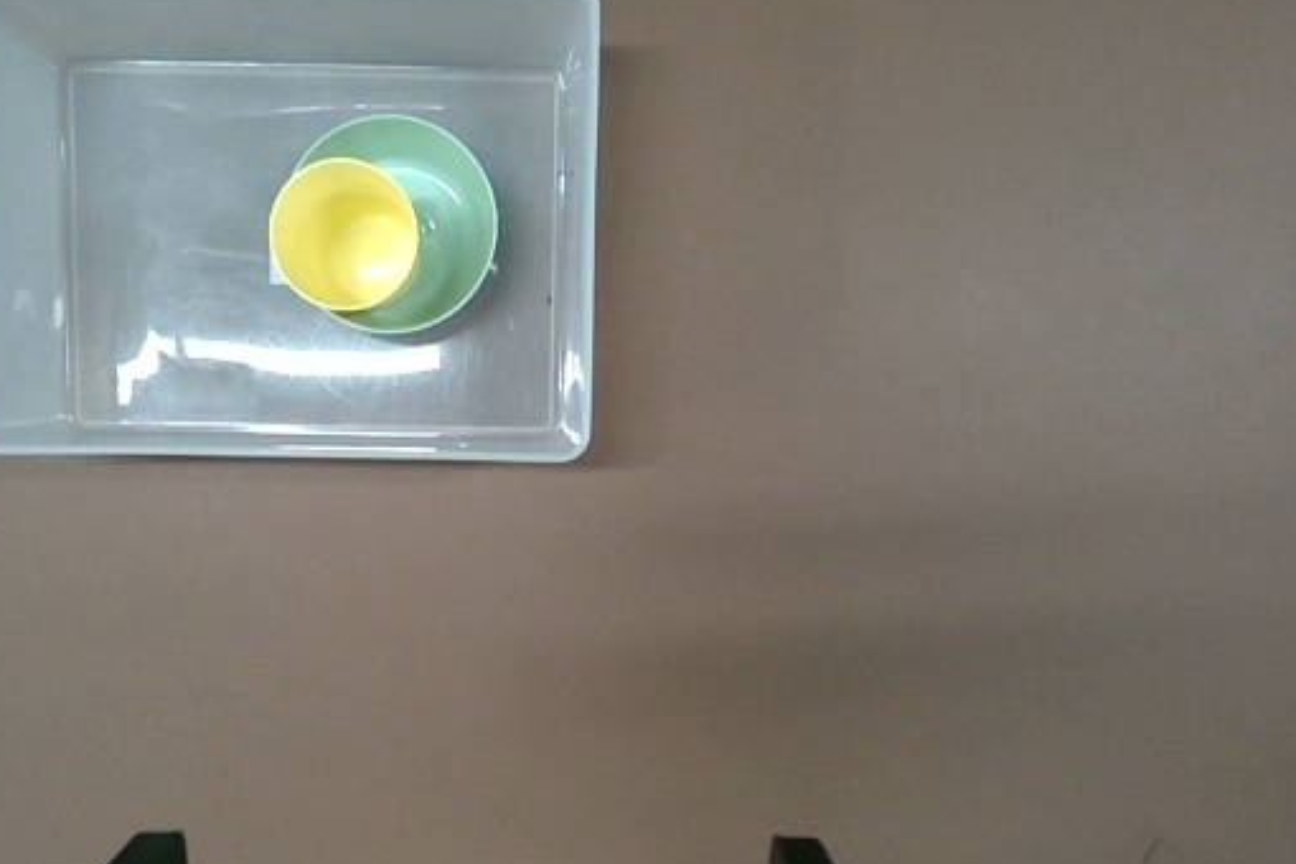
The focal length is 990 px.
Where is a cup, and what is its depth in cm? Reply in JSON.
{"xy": [341, 235], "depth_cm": 52.8}
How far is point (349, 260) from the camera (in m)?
0.534
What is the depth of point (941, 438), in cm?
60.5
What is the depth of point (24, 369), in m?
0.545
